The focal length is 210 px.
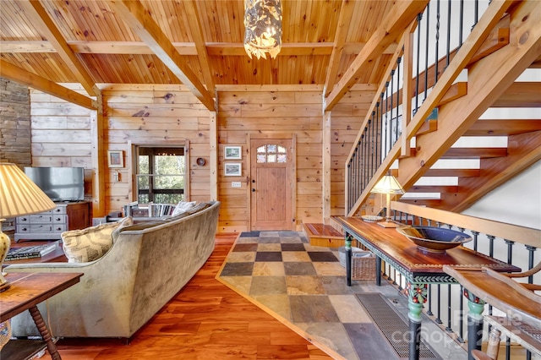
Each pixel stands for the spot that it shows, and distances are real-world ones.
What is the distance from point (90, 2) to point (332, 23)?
369cm

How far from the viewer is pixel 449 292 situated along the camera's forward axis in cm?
156

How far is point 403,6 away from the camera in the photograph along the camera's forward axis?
1751 mm

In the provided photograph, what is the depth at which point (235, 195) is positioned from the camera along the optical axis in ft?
14.9

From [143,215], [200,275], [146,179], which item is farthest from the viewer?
[146,179]

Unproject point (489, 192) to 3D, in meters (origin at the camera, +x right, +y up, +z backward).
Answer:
(2.49, -0.14, -2.43)

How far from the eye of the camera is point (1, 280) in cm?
110

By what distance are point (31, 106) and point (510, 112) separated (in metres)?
7.51

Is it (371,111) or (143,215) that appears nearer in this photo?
(371,111)

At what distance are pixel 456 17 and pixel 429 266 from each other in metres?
3.24

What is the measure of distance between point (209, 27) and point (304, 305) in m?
4.14

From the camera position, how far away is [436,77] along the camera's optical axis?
1618 mm

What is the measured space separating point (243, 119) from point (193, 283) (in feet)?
10.4

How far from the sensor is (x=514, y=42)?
3.75 ft

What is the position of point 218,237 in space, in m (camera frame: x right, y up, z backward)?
(-1.02, -1.13, -4.16)

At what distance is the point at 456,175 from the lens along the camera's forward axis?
7.70 feet

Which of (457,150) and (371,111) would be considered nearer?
(457,150)

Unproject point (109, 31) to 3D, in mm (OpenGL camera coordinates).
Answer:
(-2678, 2467, -3543)

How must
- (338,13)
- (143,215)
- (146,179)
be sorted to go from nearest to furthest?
(338,13), (143,215), (146,179)

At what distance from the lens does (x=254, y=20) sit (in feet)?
6.89

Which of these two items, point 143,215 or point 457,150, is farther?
point 143,215

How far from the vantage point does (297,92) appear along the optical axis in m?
4.41

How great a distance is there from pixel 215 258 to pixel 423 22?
15.2ft
